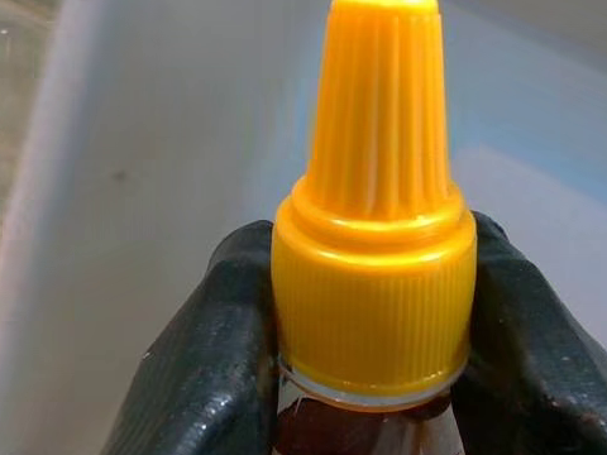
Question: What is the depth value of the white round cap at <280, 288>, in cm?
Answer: Not found.

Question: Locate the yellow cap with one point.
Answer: <374, 187>

